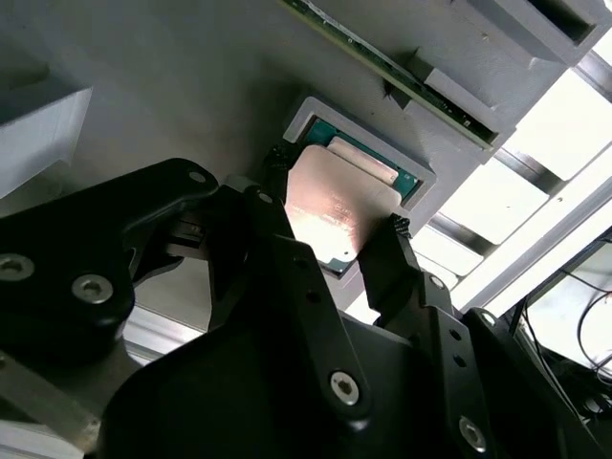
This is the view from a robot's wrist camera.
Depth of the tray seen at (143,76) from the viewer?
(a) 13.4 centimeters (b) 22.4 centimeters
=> a
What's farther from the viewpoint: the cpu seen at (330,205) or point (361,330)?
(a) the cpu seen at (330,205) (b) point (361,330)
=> a
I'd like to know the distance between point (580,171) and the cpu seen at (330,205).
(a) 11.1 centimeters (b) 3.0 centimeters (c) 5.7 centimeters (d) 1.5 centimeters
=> a
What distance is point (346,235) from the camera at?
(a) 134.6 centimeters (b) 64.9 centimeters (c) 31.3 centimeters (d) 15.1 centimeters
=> d
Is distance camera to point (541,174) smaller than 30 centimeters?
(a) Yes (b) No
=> a
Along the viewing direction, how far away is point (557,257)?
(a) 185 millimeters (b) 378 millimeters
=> a
